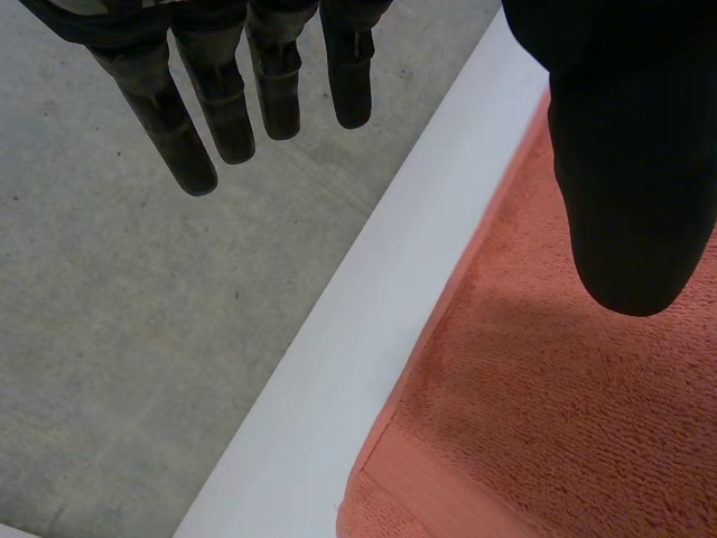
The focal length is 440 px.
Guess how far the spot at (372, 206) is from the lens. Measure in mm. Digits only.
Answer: 664
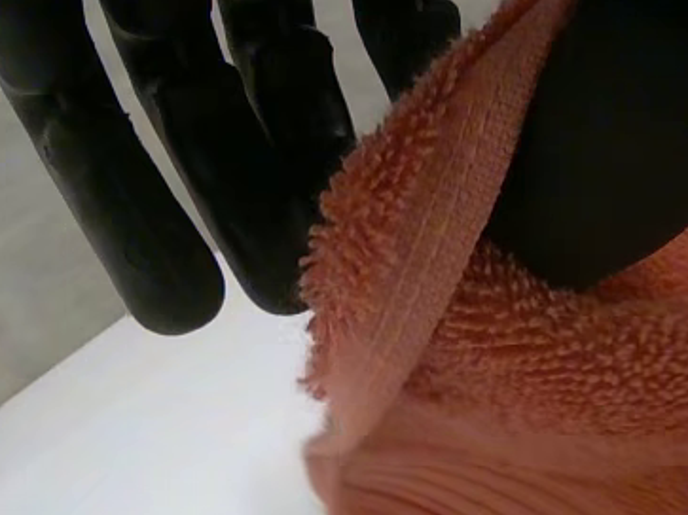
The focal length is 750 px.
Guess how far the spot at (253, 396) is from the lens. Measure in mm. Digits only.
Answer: 442
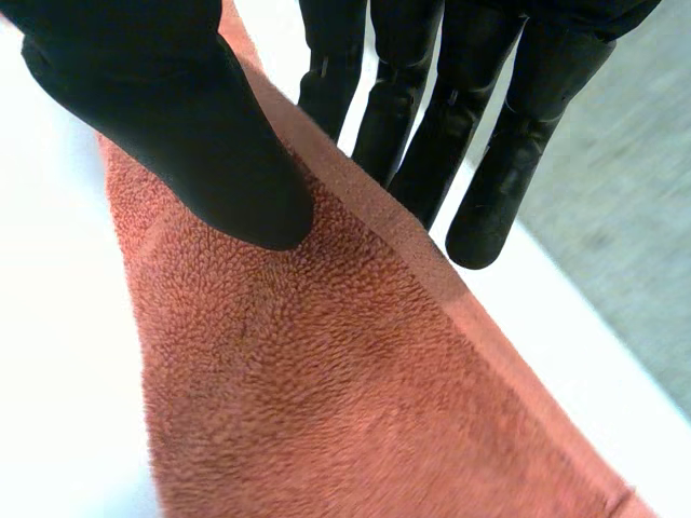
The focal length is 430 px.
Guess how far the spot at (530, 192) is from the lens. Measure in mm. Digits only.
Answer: 660
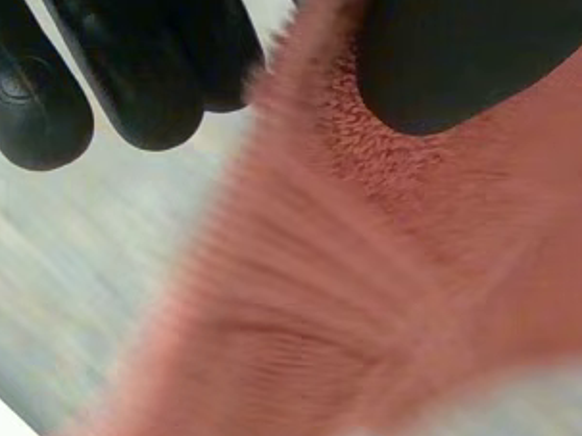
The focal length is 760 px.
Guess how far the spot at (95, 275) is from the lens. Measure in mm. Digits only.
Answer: 595
